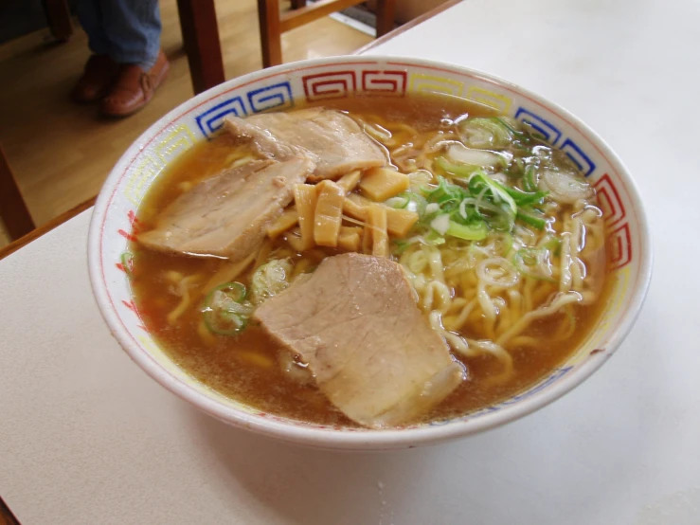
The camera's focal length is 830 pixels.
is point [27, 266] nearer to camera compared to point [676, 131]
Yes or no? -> Yes.
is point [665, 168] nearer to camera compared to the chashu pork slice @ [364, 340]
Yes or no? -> No.
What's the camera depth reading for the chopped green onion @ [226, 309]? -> 30.5 centimeters.
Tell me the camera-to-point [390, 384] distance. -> 27.1 centimeters.
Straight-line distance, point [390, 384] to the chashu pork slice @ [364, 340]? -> 2.0 centimeters.
